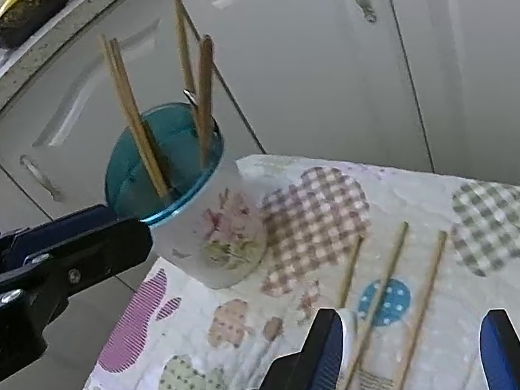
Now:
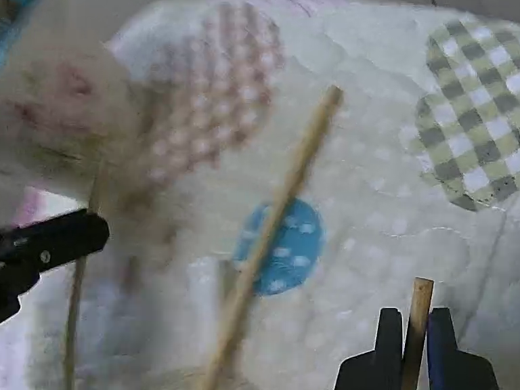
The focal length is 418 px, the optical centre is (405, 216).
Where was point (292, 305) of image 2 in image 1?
[396, 329]
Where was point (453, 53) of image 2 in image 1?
[466, 202]
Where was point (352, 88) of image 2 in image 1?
[414, 222]
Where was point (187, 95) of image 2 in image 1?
[303, 223]
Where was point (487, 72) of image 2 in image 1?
[484, 210]
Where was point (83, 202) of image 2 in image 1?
[220, 287]
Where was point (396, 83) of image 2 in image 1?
[438, 219]
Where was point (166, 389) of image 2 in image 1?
hidden
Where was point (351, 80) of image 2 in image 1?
[413, 218]
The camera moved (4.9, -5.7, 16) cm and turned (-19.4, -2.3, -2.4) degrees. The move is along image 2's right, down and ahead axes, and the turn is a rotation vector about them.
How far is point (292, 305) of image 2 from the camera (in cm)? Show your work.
Match in image 1: (396, 329)
Lens distortion: too large to triangulate
Depth by eye ≈ 15.8 cm
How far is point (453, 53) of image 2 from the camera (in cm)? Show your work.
Match in image 1: (466, 202)
Lens distortion: too large to triangulate
Depth by eye ≈ 17.7 cm
